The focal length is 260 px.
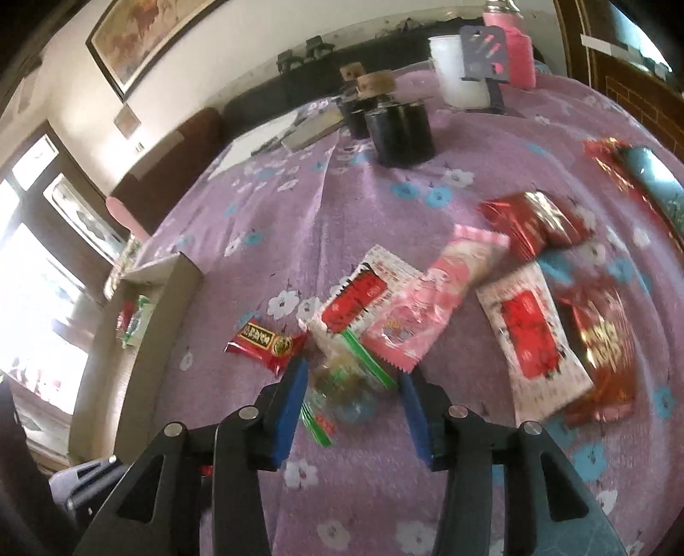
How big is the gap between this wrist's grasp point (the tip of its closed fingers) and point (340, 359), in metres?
0.007

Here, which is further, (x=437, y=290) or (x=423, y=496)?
(x=437, y=290)

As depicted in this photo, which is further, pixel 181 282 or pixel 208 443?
pixel 181 282

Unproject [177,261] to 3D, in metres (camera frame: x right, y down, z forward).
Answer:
(-0.164, -0.031, 0.213)

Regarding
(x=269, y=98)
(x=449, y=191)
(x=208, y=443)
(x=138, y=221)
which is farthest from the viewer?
(x=269, y=98)

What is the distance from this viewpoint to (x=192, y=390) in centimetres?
16.8

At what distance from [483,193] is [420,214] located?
0.172 feet

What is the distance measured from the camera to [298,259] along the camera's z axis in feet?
0.647

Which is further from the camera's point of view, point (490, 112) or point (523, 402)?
point (490, 112)

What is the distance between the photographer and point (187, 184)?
1204 mm

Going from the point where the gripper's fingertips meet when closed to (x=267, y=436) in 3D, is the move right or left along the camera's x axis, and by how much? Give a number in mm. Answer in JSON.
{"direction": "left", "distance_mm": 27}

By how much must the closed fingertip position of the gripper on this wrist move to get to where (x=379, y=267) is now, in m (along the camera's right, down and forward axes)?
(0.018, -0.053, 0.031)

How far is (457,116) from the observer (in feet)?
0.708

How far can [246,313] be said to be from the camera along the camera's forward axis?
0.622 ft

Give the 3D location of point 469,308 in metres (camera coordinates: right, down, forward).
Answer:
(0.064, 0.007, 0.129)

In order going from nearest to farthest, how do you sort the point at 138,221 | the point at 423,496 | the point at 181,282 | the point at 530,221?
the point at 423,496, the point at 530,221, the point at 181,282, the point at 138,221

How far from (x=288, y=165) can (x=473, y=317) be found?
305 mm

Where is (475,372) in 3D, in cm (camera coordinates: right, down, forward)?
(6.0, 3.7, 11.1)

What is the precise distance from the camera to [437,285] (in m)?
0.125

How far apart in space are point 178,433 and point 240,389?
0.095m

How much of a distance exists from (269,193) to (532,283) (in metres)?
0.280

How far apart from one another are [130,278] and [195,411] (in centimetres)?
26.6

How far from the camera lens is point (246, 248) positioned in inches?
9.27

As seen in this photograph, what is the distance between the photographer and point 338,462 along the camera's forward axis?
110mm

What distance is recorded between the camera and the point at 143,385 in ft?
0.542

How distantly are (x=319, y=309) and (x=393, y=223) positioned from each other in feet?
0.263

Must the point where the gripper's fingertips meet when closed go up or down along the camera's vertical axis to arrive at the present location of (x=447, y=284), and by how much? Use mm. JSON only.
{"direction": "up", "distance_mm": 42}
